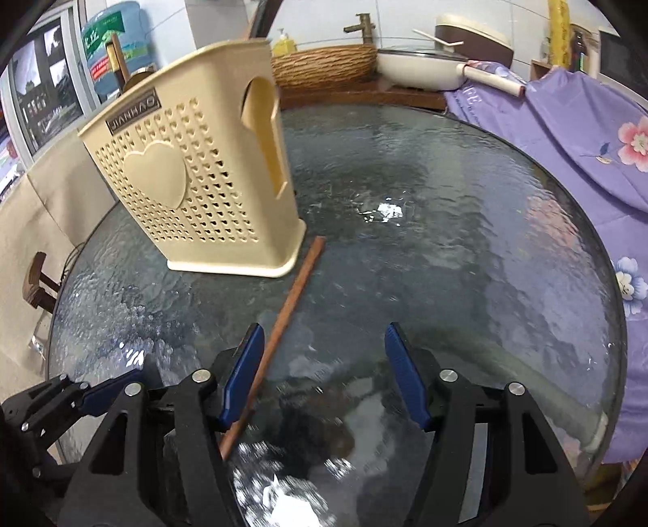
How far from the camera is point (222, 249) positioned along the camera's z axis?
0.574ft

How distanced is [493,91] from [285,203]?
67.2cm

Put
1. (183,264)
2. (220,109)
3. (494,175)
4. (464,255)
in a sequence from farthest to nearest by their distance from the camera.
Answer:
(494,175) → (183,264) → (464,255) → (220,109)

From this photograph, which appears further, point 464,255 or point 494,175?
point 494,175

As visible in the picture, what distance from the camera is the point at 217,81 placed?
7.9 centimetres

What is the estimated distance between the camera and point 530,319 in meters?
0.129

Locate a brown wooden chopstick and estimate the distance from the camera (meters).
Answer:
[283, 316], 0.159 meters

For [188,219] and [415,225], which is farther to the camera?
[415,225]

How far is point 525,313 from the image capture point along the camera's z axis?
0.134 metres

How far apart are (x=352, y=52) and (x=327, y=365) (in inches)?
31.37

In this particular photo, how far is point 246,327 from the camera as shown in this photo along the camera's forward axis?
0.532 ft

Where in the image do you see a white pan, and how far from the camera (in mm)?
(421, 68), 478 mm

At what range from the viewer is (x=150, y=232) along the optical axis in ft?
0.575

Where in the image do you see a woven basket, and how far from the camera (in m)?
(324,65), 0.562 m

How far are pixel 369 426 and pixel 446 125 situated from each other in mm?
461

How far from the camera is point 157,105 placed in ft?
0.279

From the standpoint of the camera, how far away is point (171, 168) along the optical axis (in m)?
0.117

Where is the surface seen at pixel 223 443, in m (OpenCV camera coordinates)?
(-0.058, 0.106, 0.108)

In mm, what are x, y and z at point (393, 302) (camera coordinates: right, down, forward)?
(47, 27, 160)

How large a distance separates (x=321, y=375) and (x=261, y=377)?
0.037 m

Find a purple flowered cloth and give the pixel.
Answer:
(587, 134)
